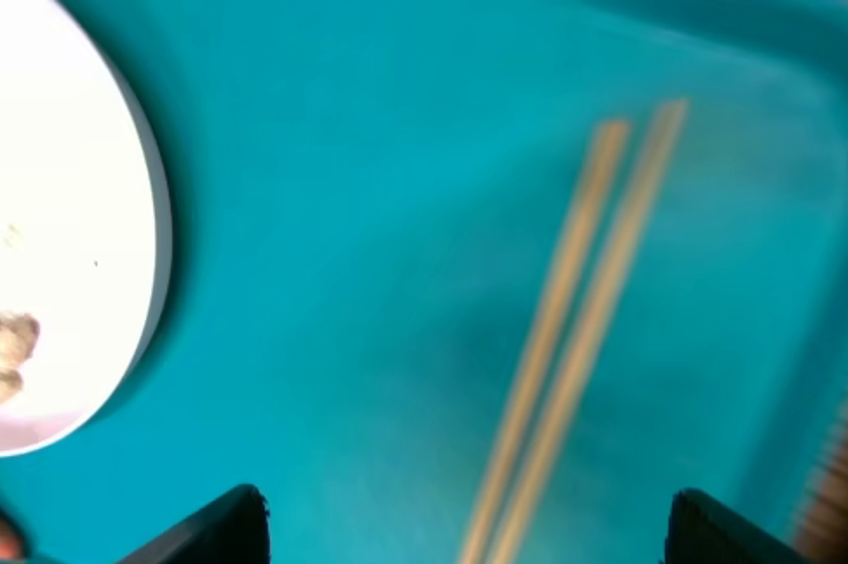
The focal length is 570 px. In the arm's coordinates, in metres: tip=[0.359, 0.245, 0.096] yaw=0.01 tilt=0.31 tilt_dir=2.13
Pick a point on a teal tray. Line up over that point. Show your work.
Teal tray: pixel (371, 124)
Where the gripper would land: (515, 366)
Error right in the picture ≈ -0.050 m
Error up in the picture ≈ 0.081 m
Picture right, in the arm's axes = (cos(yaw), sin(yaw)) = (cos(0.01), sin(0.01)) = (1.000, 0.010)
Picture up, in the arm's axes = (-sin(yaw), cos(yaw)) = (-0.010, 1.000)
Move = error right × picture right + error up × picture up = -0.050 × (1.000, 0.010) + 0.081 × (-0.010, 1.000) = (-0.051, 0.081) m
New position = tip + move = (0.359, 0.245) + (-0.051, 0.081) = (0.308, 0.326) m
Distance to move = √((-0.051)² + 0.081²) = 0.096 m
Lined up already (within 0.02 m)? 0.096 ≥ 0.02, so no
